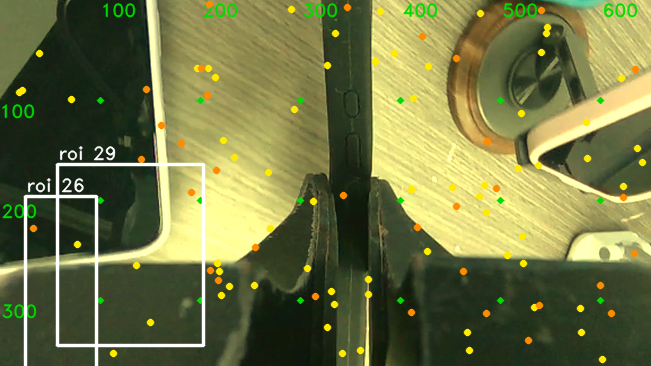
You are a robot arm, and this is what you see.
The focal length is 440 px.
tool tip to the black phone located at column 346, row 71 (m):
0.05
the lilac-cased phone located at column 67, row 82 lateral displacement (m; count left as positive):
0.10
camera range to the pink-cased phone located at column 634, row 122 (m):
0.16
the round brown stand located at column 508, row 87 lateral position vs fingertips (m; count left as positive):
-0.08
